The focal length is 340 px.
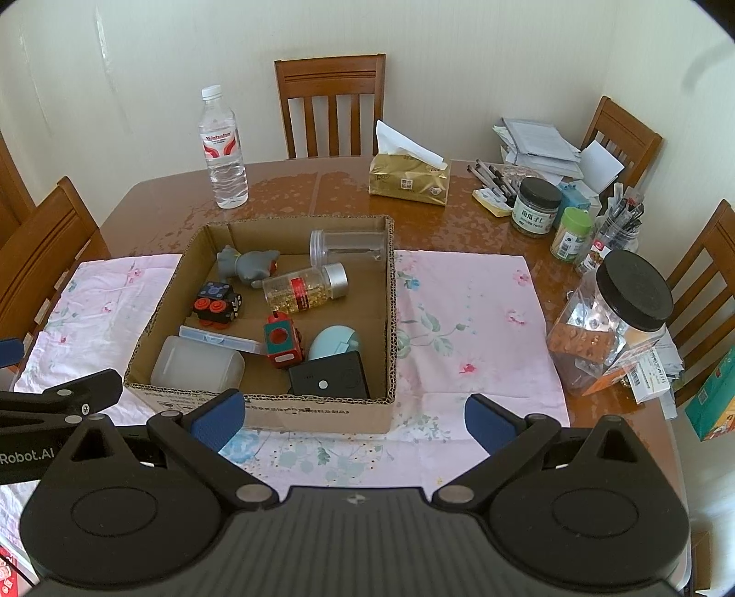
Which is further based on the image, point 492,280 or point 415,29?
point 415,29

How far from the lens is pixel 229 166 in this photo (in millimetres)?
499

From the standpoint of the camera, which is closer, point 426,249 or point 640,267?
point 640,267

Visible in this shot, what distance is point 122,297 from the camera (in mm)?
434

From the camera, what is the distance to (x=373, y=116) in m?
1.100

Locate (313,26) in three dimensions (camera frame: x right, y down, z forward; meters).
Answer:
(-0.144, -1.004, 0.864)

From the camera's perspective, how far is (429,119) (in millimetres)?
1153

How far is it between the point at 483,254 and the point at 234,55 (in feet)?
3.813

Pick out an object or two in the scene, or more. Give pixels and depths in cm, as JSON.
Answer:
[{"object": "cardboard box", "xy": [156, 321], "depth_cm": 32.1}, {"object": "tissue pack", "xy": [409, 179], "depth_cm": 51.9}, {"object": "pink floral cloth", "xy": [473, 330], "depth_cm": 38.5}, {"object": "large black-lidded jar", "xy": [611, 321], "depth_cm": 25.3}, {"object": "light blue mouse", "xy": [333, 341], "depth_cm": 33.3}]

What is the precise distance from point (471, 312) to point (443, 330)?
0.048m

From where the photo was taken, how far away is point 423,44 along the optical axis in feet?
3.000

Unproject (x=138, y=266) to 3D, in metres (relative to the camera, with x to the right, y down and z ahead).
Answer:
(-0.354, -0.081, 0.472)

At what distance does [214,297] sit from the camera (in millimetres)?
366

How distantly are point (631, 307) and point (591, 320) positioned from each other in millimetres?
61

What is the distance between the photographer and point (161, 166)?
4.141 ft

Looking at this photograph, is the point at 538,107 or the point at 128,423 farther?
the point at 538,107

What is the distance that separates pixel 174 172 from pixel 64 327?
116.2cm

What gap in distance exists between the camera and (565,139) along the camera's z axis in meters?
1.144
